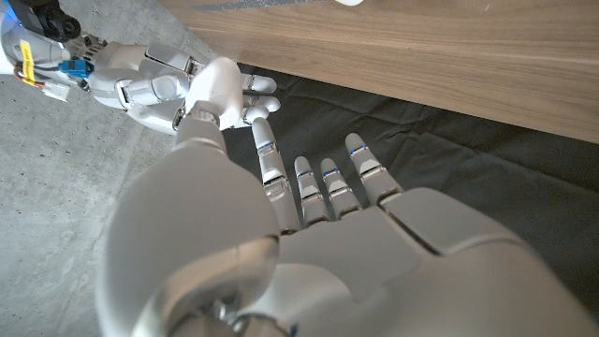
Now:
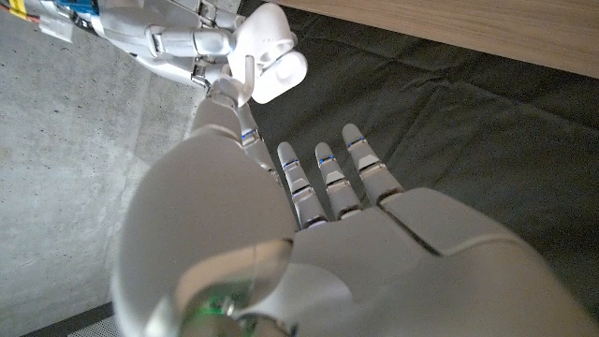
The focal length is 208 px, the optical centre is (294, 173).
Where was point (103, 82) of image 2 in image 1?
[96, 130]
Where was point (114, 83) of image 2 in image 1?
[107, 131]
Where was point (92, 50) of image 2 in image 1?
[91, 101]
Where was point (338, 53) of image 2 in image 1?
[318, 109]
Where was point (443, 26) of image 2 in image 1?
[404, 87]
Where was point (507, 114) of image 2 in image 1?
[472, 163]
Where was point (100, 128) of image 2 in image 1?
[84, 173]
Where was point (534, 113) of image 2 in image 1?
[496, 162]
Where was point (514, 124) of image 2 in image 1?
[480, 172]
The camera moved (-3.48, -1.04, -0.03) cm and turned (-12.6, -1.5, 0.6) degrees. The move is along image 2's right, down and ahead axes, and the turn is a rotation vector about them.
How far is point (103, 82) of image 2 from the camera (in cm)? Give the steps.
Match in image 1: (96, 130)
Lens distortion: small, but non-square pixels can throw off triangulation
Depth ≈ 69.4 cm
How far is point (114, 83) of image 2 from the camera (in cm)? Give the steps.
Match in image 1: (107, 131)
Lens distortion: small, but non-square pixels can throw off triangulation
Depth ≈ 71.4 cm
